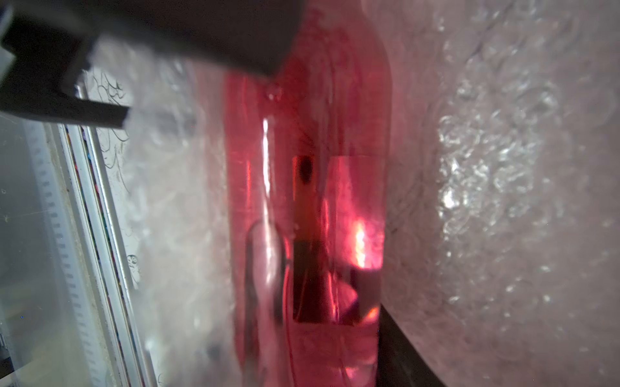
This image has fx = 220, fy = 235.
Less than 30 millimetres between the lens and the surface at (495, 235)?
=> no
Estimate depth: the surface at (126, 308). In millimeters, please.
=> 221 millimetres
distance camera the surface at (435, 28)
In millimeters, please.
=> 77 millimetres
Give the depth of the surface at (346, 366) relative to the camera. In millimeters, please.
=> 64 millimetres
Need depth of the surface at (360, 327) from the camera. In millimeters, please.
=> 66 millimetres
